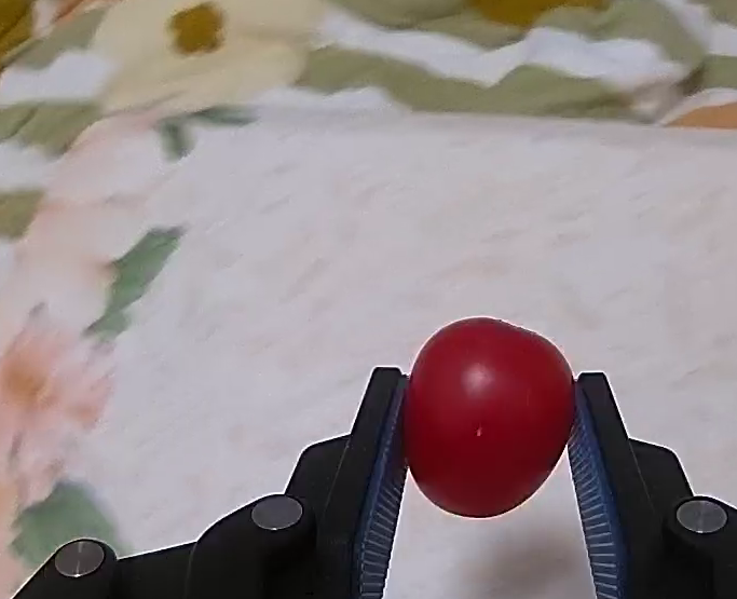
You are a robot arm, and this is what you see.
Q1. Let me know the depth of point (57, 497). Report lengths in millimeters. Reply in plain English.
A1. It's about 272 millimeters away.

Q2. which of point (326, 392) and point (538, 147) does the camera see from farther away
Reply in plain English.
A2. That's point (538, 147).

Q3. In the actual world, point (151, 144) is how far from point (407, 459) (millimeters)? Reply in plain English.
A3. Estimated: 314 millimeters.

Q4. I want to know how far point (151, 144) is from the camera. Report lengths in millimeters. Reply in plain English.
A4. Close to 371 millimeters.

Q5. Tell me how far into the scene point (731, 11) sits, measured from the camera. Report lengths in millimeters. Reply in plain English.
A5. Close to 634 millimeters.

